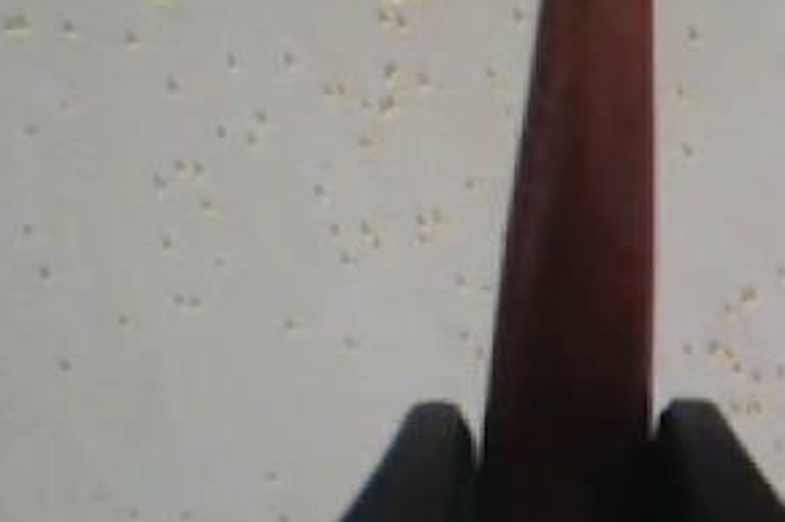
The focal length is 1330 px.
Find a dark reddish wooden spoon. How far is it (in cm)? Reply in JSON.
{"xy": [569, 377], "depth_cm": 10.6}
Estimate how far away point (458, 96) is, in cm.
28.4
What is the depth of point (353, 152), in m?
0.28
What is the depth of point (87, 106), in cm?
27.2
